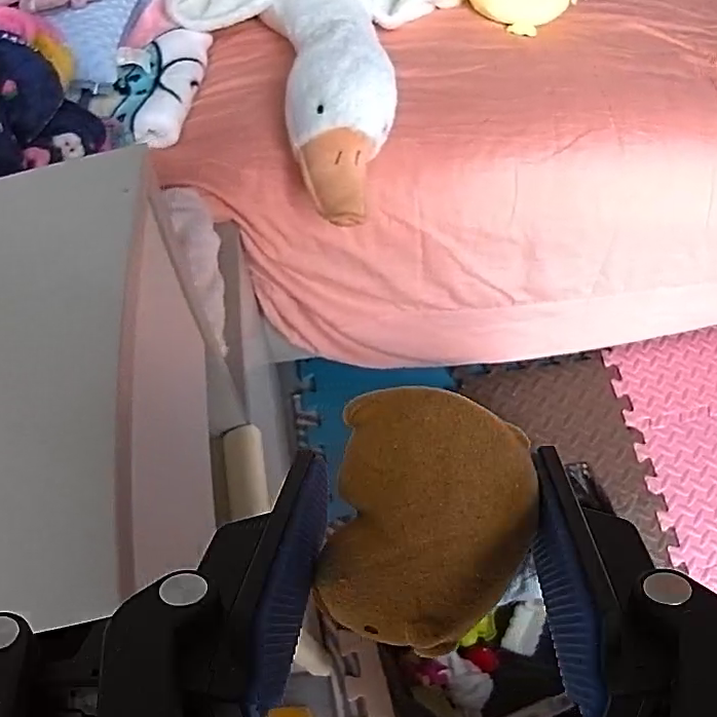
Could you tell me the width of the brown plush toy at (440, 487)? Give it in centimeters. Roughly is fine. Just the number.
3
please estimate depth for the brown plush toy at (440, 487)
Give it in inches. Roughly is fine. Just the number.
4
